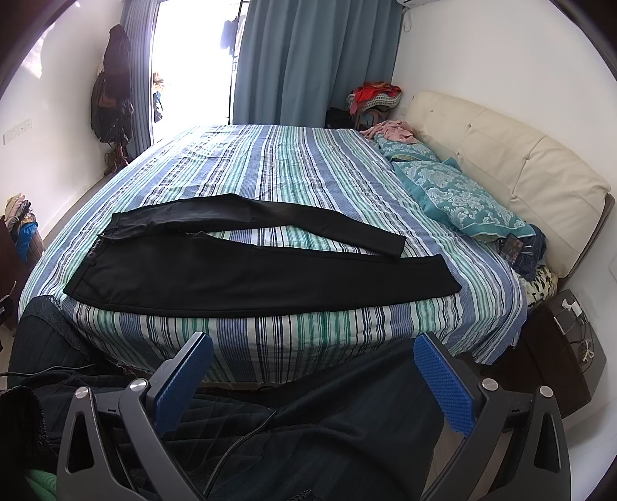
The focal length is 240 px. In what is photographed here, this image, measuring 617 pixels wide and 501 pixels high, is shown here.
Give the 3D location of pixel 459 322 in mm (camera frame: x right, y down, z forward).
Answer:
(341, 134, 464)

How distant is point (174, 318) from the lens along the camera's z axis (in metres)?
0.354

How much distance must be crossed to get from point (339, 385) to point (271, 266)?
28.2cm

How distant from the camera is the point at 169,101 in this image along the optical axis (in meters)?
2.318

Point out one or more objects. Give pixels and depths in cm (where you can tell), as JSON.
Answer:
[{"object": "cream headboard", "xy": [513, 162]}, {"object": "striped bed", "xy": [278, 170], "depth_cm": 94.2}, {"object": "dark nightstand", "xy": [555, 355]}]

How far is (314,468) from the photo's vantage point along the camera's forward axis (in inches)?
5.94

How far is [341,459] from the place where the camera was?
0.515ft

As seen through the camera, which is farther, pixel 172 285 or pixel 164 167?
pixel 164 167

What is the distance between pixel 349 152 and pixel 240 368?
125.2 cm

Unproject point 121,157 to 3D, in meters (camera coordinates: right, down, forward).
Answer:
(-2.130, -1.199, 1.791)

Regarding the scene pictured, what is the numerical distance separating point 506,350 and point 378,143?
1487mm

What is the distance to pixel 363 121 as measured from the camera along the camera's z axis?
7.146ft

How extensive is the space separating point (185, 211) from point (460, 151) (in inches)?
52.71

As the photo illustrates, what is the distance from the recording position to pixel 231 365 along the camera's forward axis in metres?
0.413

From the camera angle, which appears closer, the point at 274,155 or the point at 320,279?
the point at 320,279

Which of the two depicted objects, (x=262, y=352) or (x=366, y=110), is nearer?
(x=262, y=352)

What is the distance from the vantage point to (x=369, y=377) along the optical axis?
25.6 cm

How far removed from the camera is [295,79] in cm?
187.9
